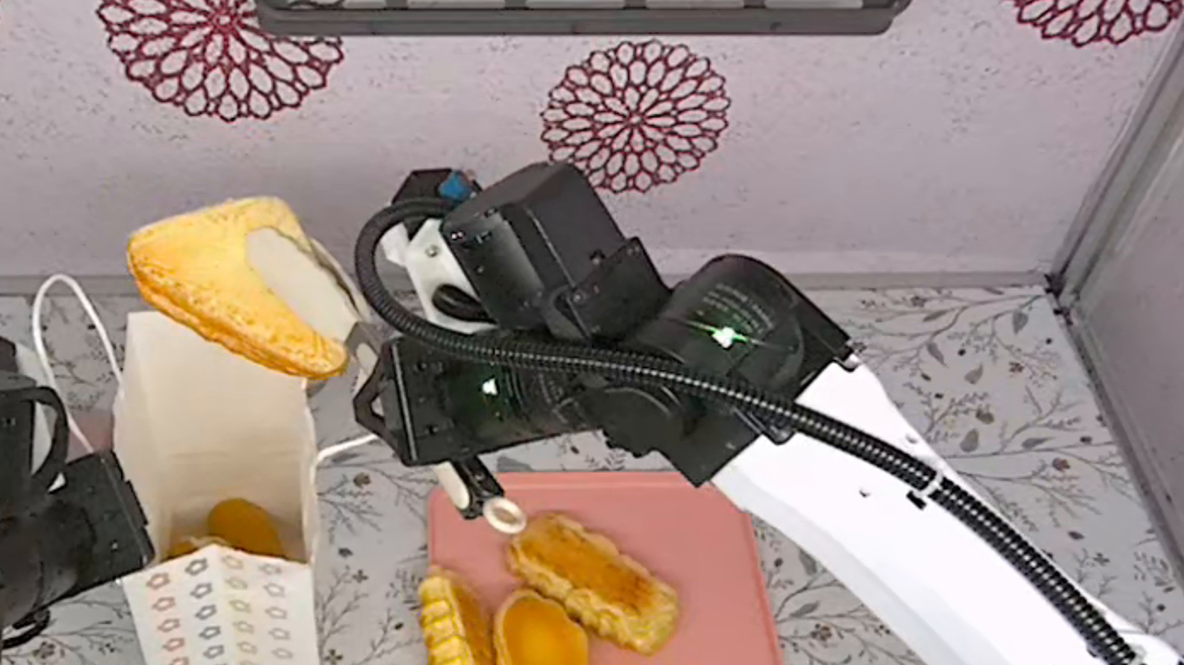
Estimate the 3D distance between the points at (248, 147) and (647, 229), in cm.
39.6
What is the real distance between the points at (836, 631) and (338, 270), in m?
0.523
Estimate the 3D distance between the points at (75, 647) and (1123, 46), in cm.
101.2
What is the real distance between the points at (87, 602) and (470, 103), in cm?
63.9
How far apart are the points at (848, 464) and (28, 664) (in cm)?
70.8
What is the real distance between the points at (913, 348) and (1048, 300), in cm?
17.0
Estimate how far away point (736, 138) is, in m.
1.170
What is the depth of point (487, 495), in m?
0.657
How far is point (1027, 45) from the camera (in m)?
1.092
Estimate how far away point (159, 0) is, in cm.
104.8
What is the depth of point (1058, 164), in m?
1.186
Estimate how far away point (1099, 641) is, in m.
0.471
